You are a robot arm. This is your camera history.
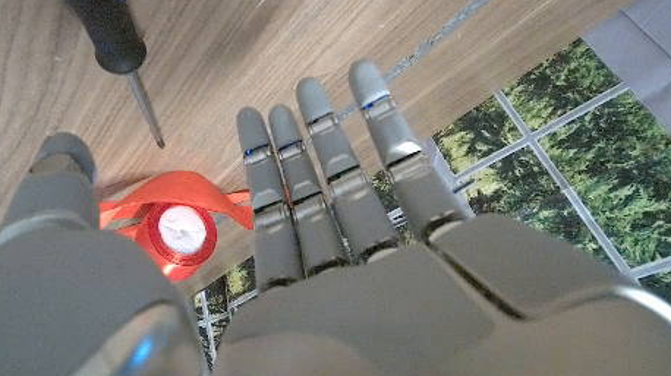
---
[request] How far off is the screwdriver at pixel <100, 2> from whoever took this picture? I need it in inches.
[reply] 5.3
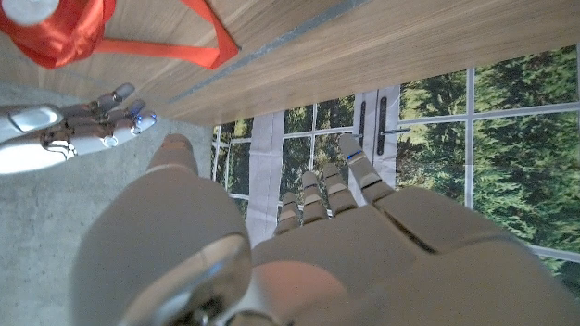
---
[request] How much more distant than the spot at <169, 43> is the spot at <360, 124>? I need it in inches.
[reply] 6.3
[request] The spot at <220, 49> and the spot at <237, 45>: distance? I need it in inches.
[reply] 1.1
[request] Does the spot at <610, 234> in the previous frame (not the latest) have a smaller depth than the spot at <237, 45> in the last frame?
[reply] no
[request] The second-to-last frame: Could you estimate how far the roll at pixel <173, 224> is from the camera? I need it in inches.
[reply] 13.6
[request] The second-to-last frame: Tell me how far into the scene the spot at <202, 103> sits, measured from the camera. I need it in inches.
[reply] 10.4
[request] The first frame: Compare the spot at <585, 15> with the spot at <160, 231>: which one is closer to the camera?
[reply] spot at <160, 231>
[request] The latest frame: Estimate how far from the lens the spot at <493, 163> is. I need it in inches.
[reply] 14.1
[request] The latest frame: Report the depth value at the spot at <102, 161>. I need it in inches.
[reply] 26.7
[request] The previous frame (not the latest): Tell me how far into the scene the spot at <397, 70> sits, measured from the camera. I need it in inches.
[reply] 14.7
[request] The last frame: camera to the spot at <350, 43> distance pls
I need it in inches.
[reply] 13.1
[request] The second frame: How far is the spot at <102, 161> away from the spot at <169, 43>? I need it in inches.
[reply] 22.6
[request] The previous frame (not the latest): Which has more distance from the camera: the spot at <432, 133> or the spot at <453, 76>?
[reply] spot at <432, 133>
